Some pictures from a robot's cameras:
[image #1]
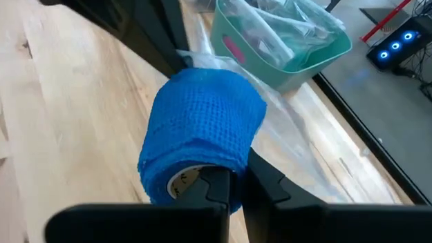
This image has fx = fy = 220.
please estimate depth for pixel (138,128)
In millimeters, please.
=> 335 millimetres.
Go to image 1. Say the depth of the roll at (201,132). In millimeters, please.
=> 84 millimetres.
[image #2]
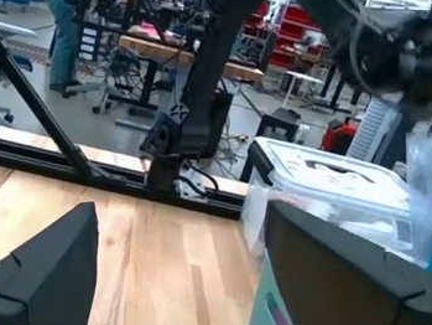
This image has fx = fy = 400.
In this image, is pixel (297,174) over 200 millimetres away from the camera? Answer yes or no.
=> Yes.
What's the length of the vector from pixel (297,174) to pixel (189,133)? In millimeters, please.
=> 183 millimetres.
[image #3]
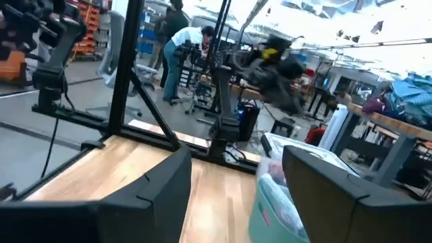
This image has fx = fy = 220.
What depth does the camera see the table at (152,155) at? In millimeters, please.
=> 701 millimetres.
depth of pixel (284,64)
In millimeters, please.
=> 504 millimetres.
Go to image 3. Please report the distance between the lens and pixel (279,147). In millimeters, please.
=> 636 millimetres.
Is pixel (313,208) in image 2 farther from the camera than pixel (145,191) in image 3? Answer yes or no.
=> Yes.
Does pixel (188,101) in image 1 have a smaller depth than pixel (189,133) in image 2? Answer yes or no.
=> Yes.
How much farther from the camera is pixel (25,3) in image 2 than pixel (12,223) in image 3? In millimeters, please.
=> 3734 millimetres.
